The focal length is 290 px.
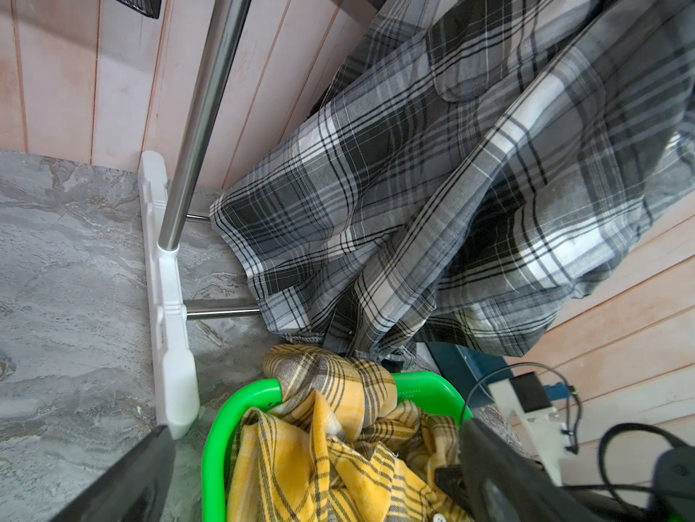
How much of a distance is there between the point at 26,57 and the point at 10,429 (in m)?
0.381

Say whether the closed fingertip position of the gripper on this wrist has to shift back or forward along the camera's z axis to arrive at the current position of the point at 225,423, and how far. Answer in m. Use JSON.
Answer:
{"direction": "forward", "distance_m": 0.137}

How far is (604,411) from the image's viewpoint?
2.058 ft

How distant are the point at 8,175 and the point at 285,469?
0.463 metres

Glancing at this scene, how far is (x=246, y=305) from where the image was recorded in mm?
413

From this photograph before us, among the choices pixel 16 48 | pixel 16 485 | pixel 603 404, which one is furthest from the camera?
pixel 603 404

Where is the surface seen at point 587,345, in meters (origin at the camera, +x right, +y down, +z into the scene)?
(0.481, 0.160, 0.644)

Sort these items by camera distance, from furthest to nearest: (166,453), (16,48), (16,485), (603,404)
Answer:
(603,404) > (16,48) > (16,485) > (166,453)

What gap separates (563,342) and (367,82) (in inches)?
26.02

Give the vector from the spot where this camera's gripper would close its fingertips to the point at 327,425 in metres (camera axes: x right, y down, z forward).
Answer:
(-0.009, 0.086, 0.167)

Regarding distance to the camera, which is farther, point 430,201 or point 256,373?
point 256,373

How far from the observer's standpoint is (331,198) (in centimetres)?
34.9

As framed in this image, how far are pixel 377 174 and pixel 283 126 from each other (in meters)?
0.306

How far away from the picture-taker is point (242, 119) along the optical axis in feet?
1.603

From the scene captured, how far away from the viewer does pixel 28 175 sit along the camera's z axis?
33.8cm

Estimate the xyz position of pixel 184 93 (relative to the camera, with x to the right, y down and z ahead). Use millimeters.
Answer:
(-244, -234, 419)

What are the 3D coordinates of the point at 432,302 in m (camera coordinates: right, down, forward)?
(0.077, 0.037, 0.280)

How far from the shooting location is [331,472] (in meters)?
0.235

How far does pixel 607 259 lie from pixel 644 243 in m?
0.517

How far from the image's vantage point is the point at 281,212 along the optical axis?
36.7cm

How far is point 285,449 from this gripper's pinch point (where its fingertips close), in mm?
181

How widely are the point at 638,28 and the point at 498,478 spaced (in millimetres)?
230

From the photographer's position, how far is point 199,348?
1.133ft

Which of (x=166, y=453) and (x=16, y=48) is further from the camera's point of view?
(x=16, y=48)

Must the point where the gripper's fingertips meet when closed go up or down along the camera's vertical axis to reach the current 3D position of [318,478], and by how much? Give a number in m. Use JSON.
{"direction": "down", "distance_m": 0.102}

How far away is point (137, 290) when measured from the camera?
34.0cm
